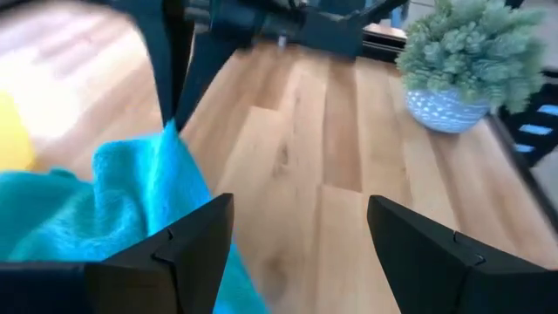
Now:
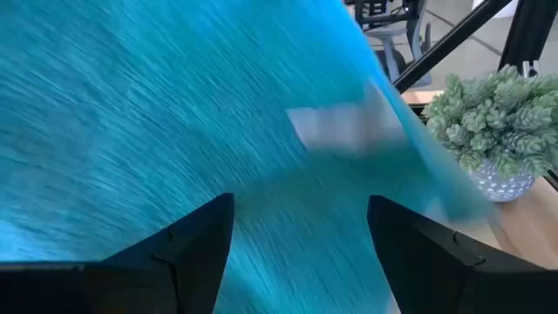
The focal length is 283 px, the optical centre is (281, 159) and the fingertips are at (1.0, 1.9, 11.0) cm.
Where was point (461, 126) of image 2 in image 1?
[440, 44]
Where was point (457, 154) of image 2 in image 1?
[427, 75]
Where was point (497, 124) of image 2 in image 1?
[474, 47]
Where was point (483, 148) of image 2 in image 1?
[454, 71]
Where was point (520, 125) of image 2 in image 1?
[494, 51]
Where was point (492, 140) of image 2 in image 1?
[463, 64]
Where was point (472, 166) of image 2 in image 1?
[438, 88]
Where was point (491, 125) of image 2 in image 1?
[468, 47]
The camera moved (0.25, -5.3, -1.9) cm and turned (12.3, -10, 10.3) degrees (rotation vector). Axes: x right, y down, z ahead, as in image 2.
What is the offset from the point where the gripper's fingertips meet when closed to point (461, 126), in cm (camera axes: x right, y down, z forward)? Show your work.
In image 1: (440, 44)
Lens distortion: small
With the camera's turn undone = (440, 44) rotated by (-12.3, 10, -10.3) degrees = (477, 70)
Disparity in y = 70 - 126 = -56 px
Pixels from centre = 70 - 159 = -89 px
Depth = (focal length * move down - pixels from centre * move ahead) / disparity = (283 * (-5.3) - (-89) * (-1.9)) / (-56) = (-1499.9 - 169.1) / (-56) = -1669 / (-56) = 29.8 cm
Right of the camera: about 19.2 cm
Down from the camera: about -3.6 cm
From the fingertips = (right, down, depth) - fingertips = (19.2, -3.6, 29.8) - (1.0, 1.9, 11.0) = (18.2, -5.5, 18.8) cm
Between the fingers? no
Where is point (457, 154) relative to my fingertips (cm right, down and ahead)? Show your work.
In image 1: (427, 75)
Lens distortion: small
With the camera's turn undone = (427, 75) rotated by (-12.3, 10, -10.3) degrees = (473, 102)
Disparity in y = 102 - 154 = -52 px
Pixels from centre = 102 - 159 = -57 px
Depth = (focal length * move down - pixels from centre * move ahead) / disparity = (283 * (-5.3) - (-57) * (-1.9)) / (-52) = (-1499.9 - 108.3) / (-52) = -1608.2 / (-52) = 30.9 cm
Right of the camera: about 19.4 cm
Down from the camera: about -0.5 cm
From the fingertips = (right, down, depth) - fingertips = (19.4, -0.5, 30.9) - (1.0, 1.9, 11.0) = (18.4, -2.4, 19.9) cm
Between the fingers? no
